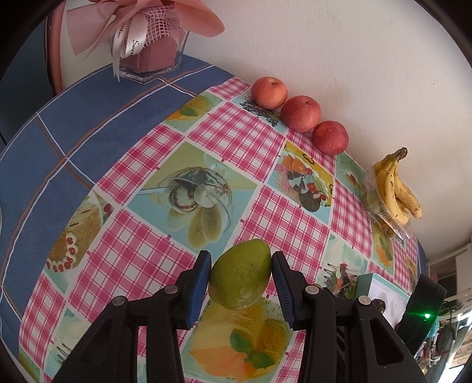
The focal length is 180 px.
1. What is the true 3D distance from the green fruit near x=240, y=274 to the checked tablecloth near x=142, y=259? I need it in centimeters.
That's roughly 10.6 centimetres.
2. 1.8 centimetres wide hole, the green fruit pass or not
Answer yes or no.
no
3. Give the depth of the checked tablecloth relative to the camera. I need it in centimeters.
Estimated at 15.2 centimetres.
